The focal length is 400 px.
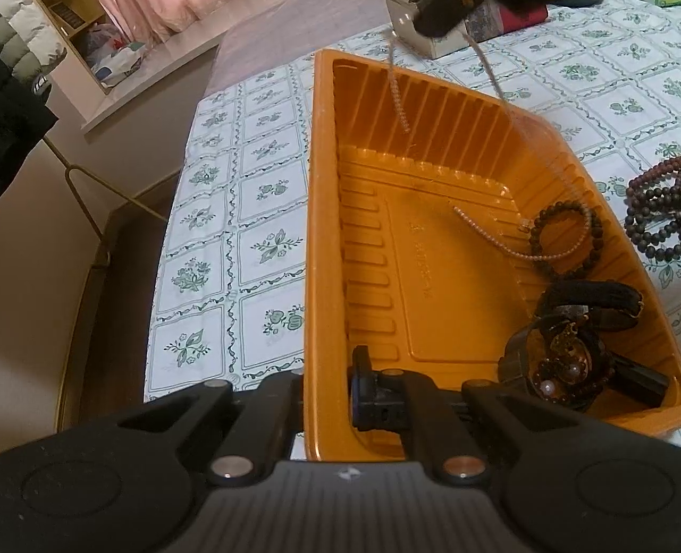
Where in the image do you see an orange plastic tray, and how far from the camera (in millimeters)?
(330, 218), 154 millimeters

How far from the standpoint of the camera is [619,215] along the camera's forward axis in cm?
25.3

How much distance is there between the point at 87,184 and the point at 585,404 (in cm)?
168.9

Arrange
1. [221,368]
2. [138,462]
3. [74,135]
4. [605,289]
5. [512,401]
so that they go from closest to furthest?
[138,462] → [512,401] → [605,289] → [221,368] → [74,135]

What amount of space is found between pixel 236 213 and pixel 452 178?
0.24 m

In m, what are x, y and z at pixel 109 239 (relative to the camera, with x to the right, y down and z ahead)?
(-0.979, -0.147, 1.474)

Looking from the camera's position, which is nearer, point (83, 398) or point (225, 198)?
point (225, 198)

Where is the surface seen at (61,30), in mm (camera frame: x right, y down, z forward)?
(-1259, -1071, 1172)

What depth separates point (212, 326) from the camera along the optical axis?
342 mm

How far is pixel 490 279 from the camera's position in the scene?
0.24 m

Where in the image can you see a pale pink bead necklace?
[402, 115]

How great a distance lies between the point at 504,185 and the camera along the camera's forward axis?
30.5cm

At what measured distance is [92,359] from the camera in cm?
118.0

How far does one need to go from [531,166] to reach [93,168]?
1638mm

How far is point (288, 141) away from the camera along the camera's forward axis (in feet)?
1.56

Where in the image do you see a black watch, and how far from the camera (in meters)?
(593, 303), 0.189 meters

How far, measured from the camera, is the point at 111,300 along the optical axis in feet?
4.32

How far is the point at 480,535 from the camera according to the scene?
0.139 ft

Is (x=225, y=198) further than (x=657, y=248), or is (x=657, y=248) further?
(x=225, y=198)

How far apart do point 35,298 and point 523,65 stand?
4.660 feet
